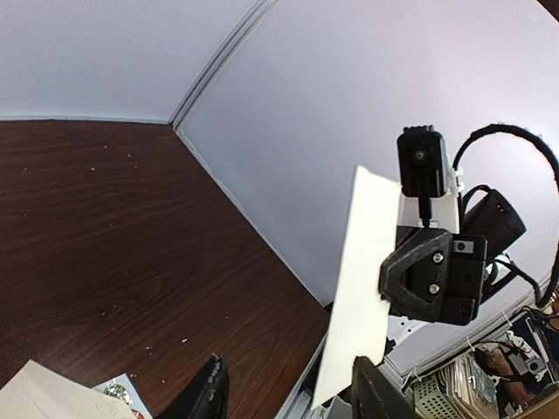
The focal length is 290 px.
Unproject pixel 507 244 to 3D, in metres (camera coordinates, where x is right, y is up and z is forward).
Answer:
(0.206, -0.025, 0.223)

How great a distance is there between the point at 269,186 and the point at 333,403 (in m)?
0.538

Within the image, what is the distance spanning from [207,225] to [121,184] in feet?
0.655

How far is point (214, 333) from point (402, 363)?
0.545 m

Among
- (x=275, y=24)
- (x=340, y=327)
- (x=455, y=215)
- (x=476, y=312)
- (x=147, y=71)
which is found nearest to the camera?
(x=340, y=327)

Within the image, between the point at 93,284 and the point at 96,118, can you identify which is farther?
the point at 96,118

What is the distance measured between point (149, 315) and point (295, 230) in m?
0.452

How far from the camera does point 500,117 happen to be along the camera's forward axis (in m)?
0.512

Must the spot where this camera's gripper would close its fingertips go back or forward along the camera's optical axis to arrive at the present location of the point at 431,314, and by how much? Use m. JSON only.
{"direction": "forward", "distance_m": 0.079}

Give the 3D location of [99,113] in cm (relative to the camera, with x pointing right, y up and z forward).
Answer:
(-45.2, 25.3, 57.9)

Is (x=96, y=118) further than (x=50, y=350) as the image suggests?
Yes

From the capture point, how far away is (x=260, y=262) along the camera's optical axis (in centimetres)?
65.4

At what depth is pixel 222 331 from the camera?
17.68 inches

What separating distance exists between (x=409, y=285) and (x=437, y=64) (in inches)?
23.38

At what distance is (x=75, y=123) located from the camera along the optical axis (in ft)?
1.665

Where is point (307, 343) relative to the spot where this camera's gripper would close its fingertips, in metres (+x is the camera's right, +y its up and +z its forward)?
(0.040, -0.203, 0.471)

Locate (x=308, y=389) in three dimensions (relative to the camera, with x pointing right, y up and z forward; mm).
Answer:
(39, -310, 469)

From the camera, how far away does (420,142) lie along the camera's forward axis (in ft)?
0.634

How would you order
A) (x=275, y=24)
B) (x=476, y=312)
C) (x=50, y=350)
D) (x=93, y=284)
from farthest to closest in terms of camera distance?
1. (x=275, y=24)
2. (x=93, y=284)
3. (x=50, y=350)
4. (x=476, y=312)

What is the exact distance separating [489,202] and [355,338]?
0.207 m

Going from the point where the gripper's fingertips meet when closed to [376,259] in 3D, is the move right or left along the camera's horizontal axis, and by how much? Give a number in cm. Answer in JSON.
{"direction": "right", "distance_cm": 4.3}

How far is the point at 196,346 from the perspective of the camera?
397 mm

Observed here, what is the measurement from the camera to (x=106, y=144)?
0.545 m

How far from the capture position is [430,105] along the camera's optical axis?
1.886ft

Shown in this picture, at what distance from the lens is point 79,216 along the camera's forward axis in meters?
0.389

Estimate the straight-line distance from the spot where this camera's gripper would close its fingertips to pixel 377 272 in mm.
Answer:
70

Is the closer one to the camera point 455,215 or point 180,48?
point 455,215
